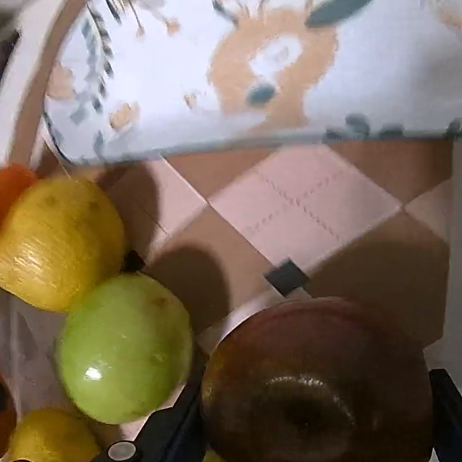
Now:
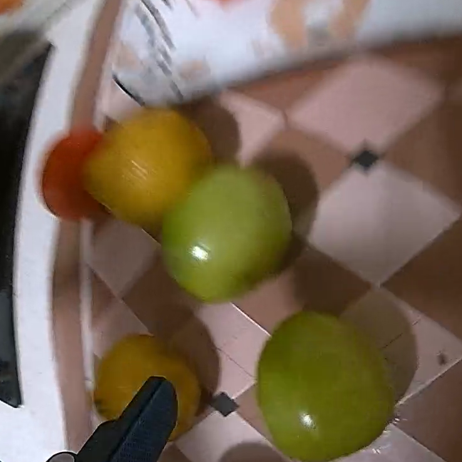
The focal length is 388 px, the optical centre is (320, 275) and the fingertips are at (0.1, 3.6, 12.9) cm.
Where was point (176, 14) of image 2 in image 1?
[123, 36]
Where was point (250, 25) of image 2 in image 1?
[191, 71]
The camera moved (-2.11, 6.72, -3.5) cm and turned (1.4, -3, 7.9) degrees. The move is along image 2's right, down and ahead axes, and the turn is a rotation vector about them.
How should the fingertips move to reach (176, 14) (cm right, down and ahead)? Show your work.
In image 1: (123, 36)
Lens distortion: too large to triangulate
Estimated depth: about 22.2 cm
Right of the camera: about -10.5 cm
Down from the camera: about -19.1 cm
From the fingertips = (right, down, depth) - fingertips = (-10.5, -19.1, 22.2) - (0.1, 3.6, 12.9) = (-10.6, -22.7, 9.3) cm
Is that point where the fingertips would close? no
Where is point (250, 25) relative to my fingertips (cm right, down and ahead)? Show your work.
In image 1: (191, 71)
Lens distortion: too large to triangulate
Estimated depth: about 20.1 cm
Right of the camera: about -4.3 cm
Down from the camera: about -15.5 cm
From the fingertips = (right, down, depth) - fingertips = (-4.3, -15.5, 20.1) - (0.1, 3.6, 12.9) = (-4.4, -19.1, 7.2) cm
Is that point where the fingertips would close? no
